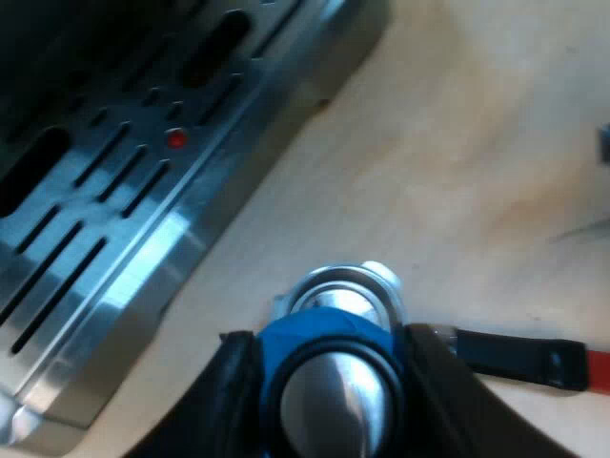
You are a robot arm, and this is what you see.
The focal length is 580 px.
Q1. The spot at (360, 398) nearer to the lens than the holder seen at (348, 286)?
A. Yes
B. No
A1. A

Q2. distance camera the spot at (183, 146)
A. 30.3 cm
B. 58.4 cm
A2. A

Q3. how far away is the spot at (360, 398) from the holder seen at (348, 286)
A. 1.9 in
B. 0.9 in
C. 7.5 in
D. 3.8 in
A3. C

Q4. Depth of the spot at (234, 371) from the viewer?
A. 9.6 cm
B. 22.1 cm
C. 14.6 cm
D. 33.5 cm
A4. A

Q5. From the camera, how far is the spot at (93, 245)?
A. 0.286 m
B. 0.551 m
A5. A

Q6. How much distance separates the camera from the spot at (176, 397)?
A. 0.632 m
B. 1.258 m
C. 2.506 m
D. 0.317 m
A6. D

